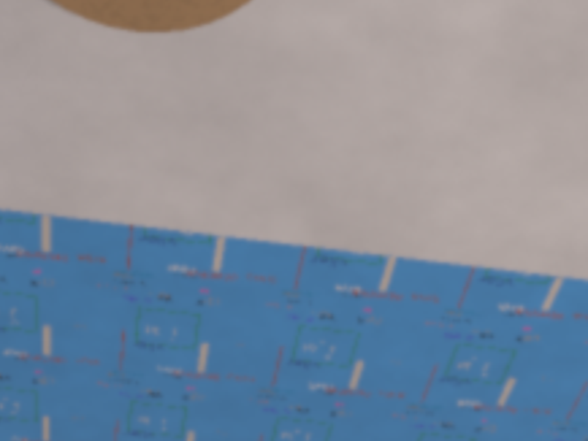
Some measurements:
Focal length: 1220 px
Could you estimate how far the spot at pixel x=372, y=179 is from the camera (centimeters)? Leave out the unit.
46.0
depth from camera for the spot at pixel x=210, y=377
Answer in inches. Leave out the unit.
64.4
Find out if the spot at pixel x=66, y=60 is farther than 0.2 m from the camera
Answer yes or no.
Yes
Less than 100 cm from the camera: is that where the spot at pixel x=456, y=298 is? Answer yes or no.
No
